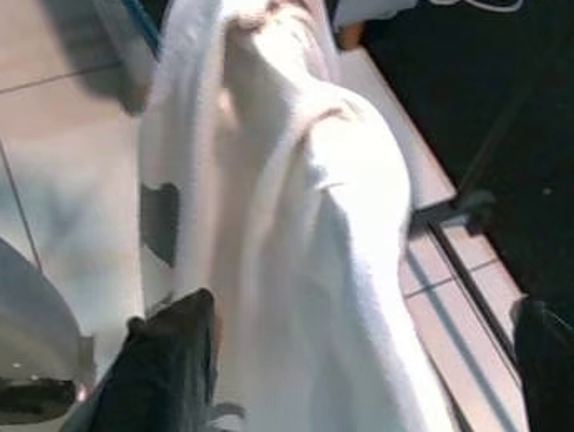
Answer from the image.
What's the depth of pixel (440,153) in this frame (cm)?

111.7 centimeters

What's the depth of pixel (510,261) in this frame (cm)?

102.4 centimeters

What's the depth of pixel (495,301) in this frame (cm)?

99.7 centimeters

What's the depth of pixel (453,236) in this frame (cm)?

103.5 centimeters

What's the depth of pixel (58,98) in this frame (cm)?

109.9 centimeters

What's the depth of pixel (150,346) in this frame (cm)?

8.4 centimeters

